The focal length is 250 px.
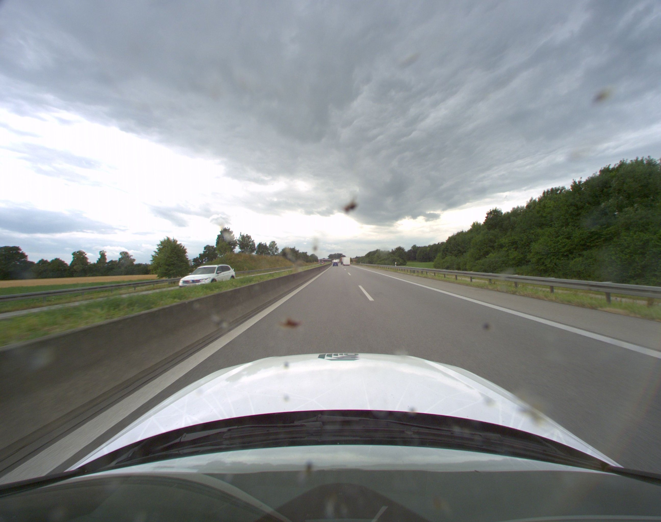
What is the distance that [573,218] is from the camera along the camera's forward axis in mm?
38263

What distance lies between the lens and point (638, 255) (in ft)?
83.7

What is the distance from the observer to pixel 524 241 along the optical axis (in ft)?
140

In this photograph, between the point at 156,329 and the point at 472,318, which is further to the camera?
the point at 472,318

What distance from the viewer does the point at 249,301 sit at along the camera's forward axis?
25.9 feet

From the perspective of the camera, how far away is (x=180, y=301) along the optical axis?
16.9 ft

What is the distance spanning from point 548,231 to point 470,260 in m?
16.4

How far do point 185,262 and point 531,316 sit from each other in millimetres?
46362

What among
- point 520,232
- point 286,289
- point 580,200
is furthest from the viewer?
point 520,232

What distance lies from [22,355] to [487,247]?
60.3m

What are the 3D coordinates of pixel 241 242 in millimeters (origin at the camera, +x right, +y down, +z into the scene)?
(-24390, -4344, 64527)

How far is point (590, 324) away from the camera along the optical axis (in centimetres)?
553

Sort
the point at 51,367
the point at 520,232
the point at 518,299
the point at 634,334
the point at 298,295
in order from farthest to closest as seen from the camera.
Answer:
the point at 520,232 > the point at 298,295 > the point at 518,299 > the point at 634,334 > the point at 51,367

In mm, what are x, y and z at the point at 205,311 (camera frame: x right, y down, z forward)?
(-2866, 1120, 5453)

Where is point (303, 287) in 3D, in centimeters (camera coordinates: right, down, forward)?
(-194, 167, 1516)

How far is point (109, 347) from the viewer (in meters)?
3.13

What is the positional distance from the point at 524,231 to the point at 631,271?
21.3 m

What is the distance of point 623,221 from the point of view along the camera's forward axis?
28726 millimetres

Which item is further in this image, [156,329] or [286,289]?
[286,289]

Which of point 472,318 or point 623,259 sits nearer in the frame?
point 472,318

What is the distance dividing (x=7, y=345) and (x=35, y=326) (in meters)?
1.07

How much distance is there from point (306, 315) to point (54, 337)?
5059 millimetres

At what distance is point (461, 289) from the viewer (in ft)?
40.7
